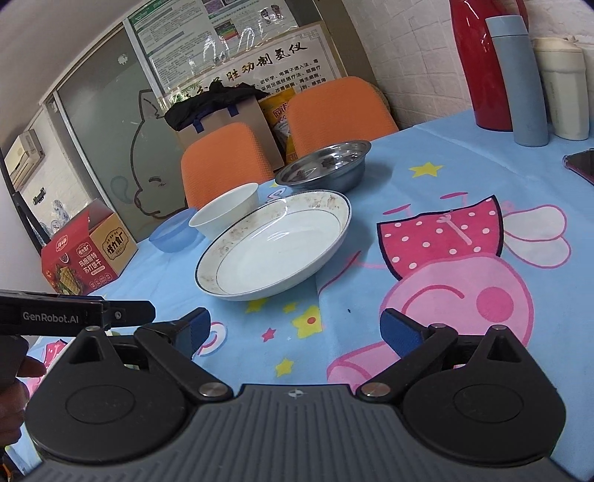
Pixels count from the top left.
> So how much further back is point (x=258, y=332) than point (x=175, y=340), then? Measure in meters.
0.125 m
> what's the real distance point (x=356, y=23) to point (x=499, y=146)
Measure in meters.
1.165 m
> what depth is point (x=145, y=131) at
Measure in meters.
1.366 m
